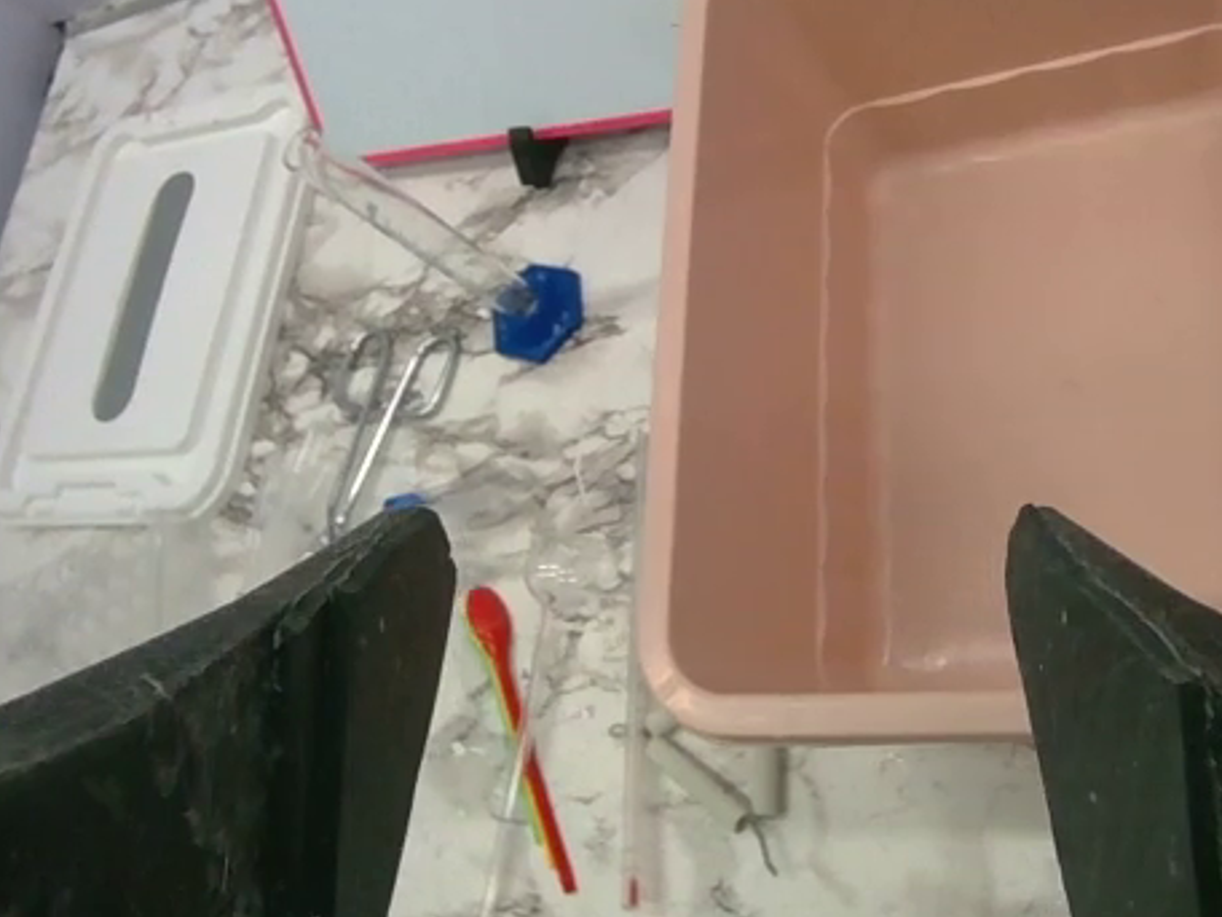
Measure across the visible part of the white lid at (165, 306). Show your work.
Real span ≈ 28.3 cm
Edges: (93, 523), (234, 101)
Apparent span = √((234 - 93)² + (523 - 101)²) = 445 px
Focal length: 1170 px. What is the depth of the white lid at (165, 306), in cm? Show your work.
Depth = focal length × real span / apparent span = 1170 × 28.3 / 445 = 74.4 cm
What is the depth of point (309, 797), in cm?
10.4
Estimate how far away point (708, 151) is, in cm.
40.9
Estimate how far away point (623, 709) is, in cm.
50.2
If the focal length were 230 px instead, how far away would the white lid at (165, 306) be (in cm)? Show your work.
Depth = focal length × real span / apparent span = 230 × 28.3 / 445 = 14.6 cm
